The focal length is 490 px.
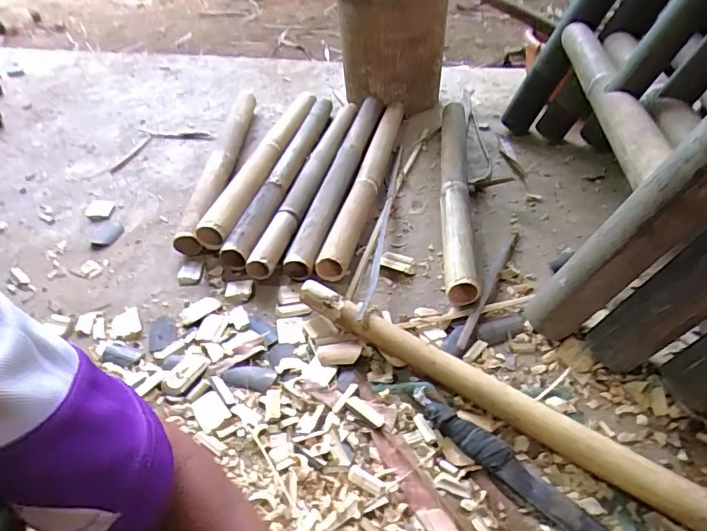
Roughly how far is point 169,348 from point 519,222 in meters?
0.625

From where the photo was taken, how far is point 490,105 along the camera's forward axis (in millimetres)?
1229

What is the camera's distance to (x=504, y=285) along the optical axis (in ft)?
2.511

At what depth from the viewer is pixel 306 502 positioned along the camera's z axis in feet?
1.767

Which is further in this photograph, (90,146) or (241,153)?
(90,146)

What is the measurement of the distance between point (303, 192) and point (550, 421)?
59.1cm

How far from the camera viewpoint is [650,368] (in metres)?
0.621

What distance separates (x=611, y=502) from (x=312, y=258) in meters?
0.505

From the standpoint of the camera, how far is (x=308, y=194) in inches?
36.68

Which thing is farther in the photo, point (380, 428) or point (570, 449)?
point (380, 428)

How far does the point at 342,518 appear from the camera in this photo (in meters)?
0.517

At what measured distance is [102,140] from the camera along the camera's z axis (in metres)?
1.238

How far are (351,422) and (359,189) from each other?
47.5 centimetres

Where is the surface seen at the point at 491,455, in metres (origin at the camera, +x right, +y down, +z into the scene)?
(0.153, 0.211, 0.544)

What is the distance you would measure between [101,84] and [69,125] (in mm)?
294

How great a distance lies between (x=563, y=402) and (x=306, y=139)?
2.449 feet

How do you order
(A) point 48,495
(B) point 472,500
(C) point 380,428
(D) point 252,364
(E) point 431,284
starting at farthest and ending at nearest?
(E) point 431,284 > (D) point 252,364 > (C) point 380,428 > (B) point 472,500 > (A) point 48,495

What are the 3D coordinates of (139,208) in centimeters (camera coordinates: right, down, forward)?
(-44.6, -11.8, 102.4)

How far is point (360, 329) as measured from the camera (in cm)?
67.3

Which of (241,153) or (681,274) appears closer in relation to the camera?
(681,274)

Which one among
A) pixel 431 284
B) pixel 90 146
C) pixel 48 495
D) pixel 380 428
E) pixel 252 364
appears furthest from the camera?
pixel 90 146

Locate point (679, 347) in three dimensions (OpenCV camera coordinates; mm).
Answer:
(411, 103, 618)

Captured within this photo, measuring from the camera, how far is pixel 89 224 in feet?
3.203
